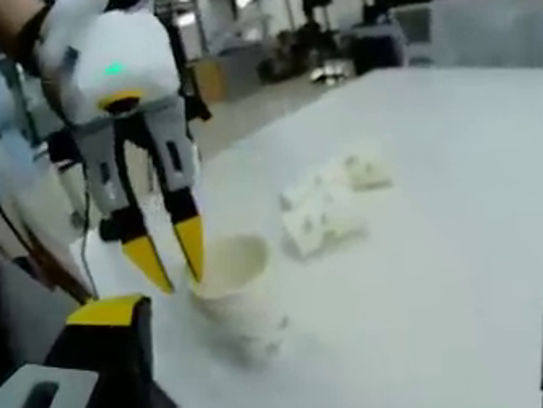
Checking: how far is point (184, 150) from my camera right now? (Unit: metres) Roughly is fine.
It's 0.23 m away.
How far off is point (114, 151) from whoever took this picture? (Unit: metres) Roughly is fine.
About 0.22 m.
Can you tell how far point (78, 256) is from the camera? (Unit: metres) Roughly is fine.
Roughly 0.55 m from the viewpoint.
Range to point (119, 60)? (Unit: metres) Roughly is fine.
Depth: 0.16 m.
Camera-to-point (295, 282) range? (Unit: metres) Roughly is fine.
About 0.37 m.
How far from the camera would you say point (410, 382) is? (Unit: metres) Roughly is fine.
I'd estimate 0.22 m.
